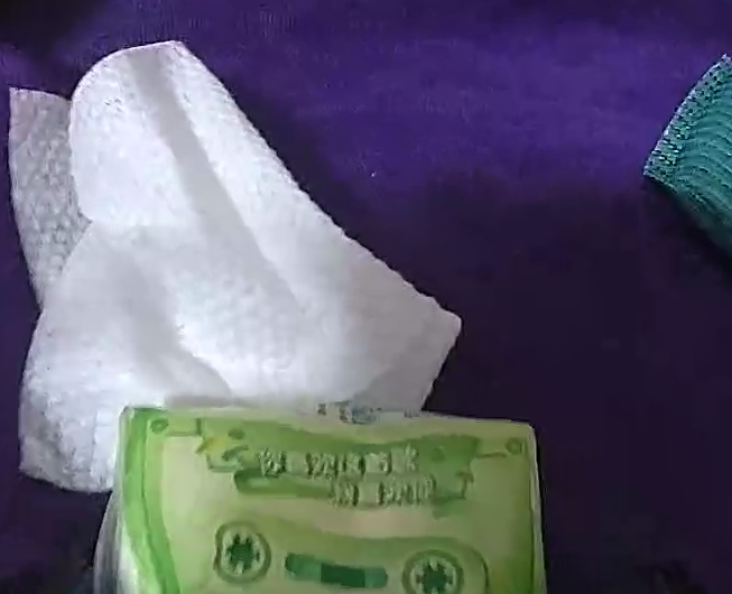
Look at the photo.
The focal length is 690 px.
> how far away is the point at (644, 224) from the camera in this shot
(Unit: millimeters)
Maybe 176mm.
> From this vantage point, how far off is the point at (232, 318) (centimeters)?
It's 12.7cm away.
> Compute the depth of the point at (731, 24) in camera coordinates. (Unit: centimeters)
I'd say 21.4cm.
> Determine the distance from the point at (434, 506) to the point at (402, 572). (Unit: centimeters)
Roughly 1.2cm in a straight line.
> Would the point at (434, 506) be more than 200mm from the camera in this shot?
No
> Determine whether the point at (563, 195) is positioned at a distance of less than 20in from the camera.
Yes
